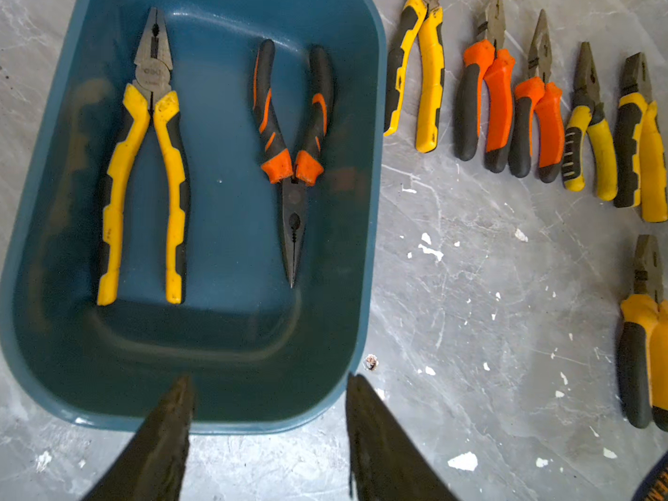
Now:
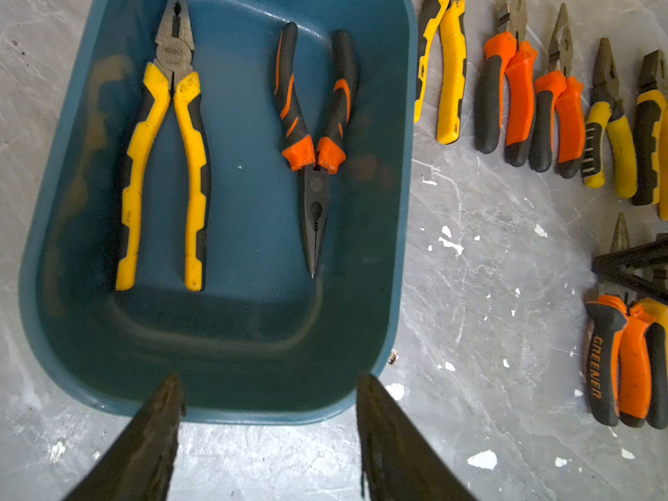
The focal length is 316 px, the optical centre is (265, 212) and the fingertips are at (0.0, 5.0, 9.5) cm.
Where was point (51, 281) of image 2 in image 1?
[34, 298]
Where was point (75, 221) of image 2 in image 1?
[57, 240]
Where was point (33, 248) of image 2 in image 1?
[11, 268]
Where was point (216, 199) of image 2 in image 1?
[196, 214]
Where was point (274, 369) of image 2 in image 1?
[253, 379]
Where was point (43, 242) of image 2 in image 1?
[21, 262]
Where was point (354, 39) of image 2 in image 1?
[330, 53]
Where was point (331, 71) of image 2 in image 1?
[309, 86]
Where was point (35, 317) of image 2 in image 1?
[12, 336]
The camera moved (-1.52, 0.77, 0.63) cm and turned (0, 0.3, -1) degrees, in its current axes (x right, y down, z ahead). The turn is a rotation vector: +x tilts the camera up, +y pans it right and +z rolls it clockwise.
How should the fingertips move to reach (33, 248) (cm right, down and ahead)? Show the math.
In image 1: (11, 268)
Lens distortion: small
Corrected for the turn = (11, 268) rotated by (0, -0.3, 1) degrees = (7, 264)
Parallax in x = 7 − 33 = -26 px
Pixels from centre = 7 − 265 = -258 px
Depth = (focal length × move right − pixels from centre × move ahead) / parallax = (316 × (-1.52) − (-258) × 0.63) / (-26) = (-480.32 − (-162.54)) / (-26) = -317.78 / (-26) = 12.2 cm
Right of the camera = (x − centre x) × depth / focal length = (33 − 265) × 12.2 / 316 = -9.0 cm
Down from the camera = (y − centre y) × depth / focal length = (248 − 212) × 12.2 / 316 = 1.4 cm
Offset = (right, down, depth) − fingertips = (-9.0, 1.4, 12.2) − (0.0, 5.0, 9.5) = (-9.0, -3.6, 2.7) cm
Between the fingers? no
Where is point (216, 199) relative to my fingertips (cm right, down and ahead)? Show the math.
In image 1: (196, 214)
Lens distortion: small
Corrected for the turn = (196, 214) rotated by (0, -0.3, 1) degrees = (194, 213)
Parallax in x = 194 − 216 = -22 px
Pixels from centre = 194 − 265 = -71 px
Depth = (focal length × move right − pixels from centre × move ahead) / parallax = (316 × (-1.52) − (-71) × 0.63) / (-22) = (-480.32 − (-44.73)) / (-22) = -435.59 / (-22) = 19.8 cm
Right of the camera = (x − centre x) × depth / focal length = (216 − 265) × 19.8 / 316 = -3.1 cm
Down from the camera = (y − centre y) × depth / focal length = (199 − 212) × 19.8 / 316 = -0.8 cm
Offset = (right, down, depth) − fingertips = (-3.1, -0.8, 19.8) − (0.0, 5.0, 9.5) = (-3.1, -5.8, 10.3) cm
Between the fingers? no
